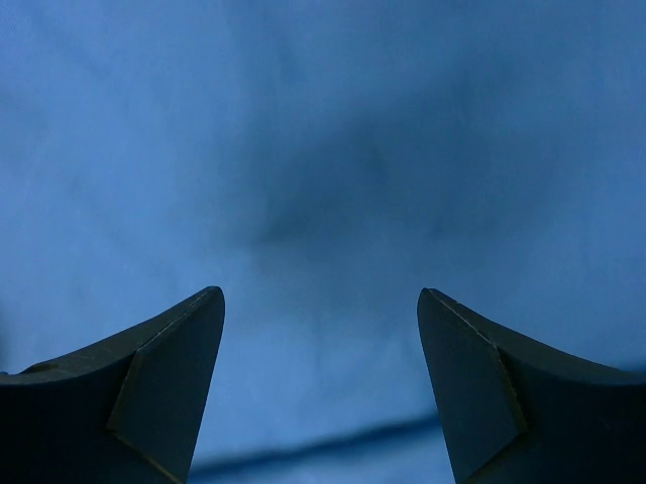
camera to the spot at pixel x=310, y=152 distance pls Estimated at 6.2 inches.
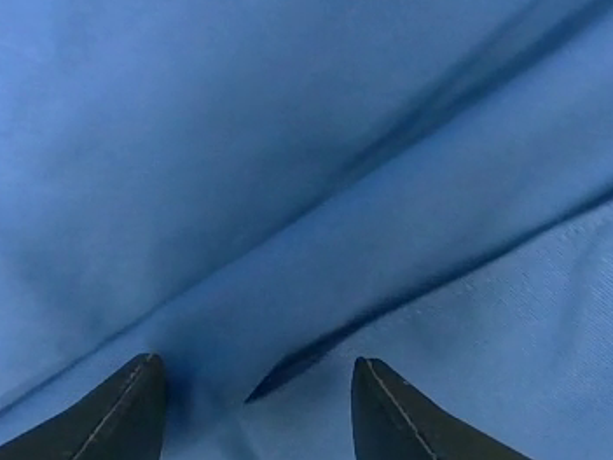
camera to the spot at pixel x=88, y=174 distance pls Estimated at 5.6 inches.
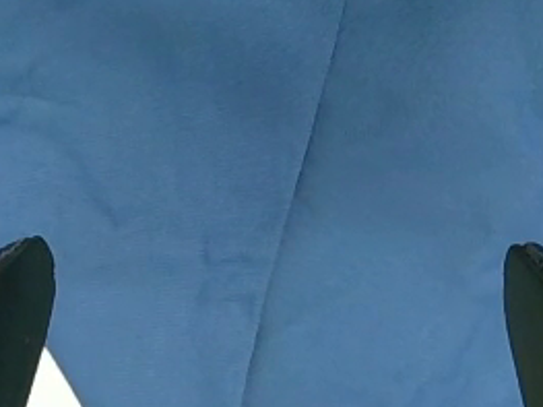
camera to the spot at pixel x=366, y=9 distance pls Estimated at 9.1 inches.
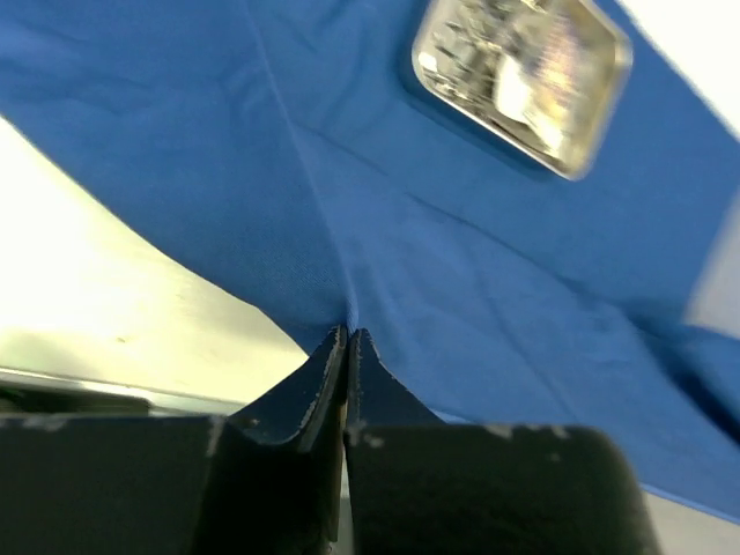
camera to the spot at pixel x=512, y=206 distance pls Estimated at 19.9 inches.
